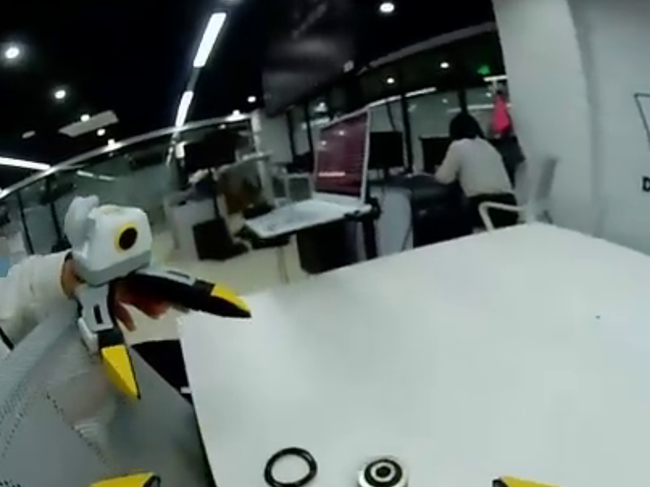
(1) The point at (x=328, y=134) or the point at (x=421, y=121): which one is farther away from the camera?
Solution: the point at (x=421, y=121)
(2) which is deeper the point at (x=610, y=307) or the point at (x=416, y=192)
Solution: the point at (x=416, y=192)
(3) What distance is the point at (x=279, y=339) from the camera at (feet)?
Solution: 1.6 ft
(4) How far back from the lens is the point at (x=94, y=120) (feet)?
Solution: 12.6 ft
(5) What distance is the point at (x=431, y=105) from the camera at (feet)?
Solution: 12.8 ft
